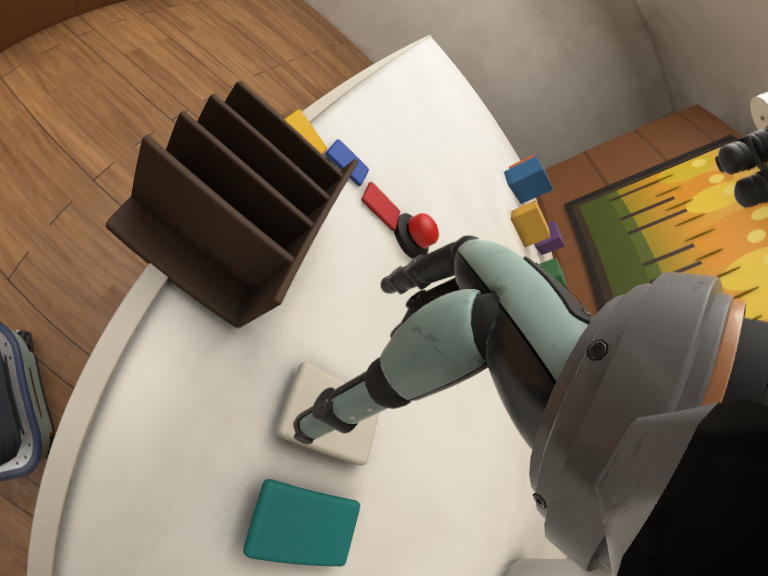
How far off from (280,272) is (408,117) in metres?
0.627

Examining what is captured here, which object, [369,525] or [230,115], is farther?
[369,525]

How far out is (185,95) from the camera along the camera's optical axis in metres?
1.125

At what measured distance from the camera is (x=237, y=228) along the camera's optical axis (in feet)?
0.574

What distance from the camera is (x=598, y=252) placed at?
1583 millimetres

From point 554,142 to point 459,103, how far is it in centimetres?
307.4

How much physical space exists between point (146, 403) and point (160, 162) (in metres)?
0.161

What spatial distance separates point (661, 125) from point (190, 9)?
13.096 ft

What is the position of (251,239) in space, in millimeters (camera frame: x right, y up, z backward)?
(-86, 32, -181)

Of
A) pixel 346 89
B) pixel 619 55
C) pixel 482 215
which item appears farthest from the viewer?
pixel 619 55

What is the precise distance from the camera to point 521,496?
51.6 centimetres

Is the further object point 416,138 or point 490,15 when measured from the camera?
point 490,15

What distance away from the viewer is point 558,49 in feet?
7.720

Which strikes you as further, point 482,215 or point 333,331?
point 482,215

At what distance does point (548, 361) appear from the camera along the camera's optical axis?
53 mm

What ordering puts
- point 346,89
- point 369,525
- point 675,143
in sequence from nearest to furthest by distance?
point 369,525 < point 346,89 < point 675,143

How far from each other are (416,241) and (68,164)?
1.386 meters

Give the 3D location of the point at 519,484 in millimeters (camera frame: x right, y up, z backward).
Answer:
(302, -438, -522)

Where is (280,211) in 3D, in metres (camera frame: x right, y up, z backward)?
(-0.076, 0.056, -0.207)

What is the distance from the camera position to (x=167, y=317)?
18.3 cm

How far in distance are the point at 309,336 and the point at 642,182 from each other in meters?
2.469

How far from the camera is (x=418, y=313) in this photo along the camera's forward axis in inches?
3.43

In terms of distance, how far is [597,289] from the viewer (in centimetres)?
147.2
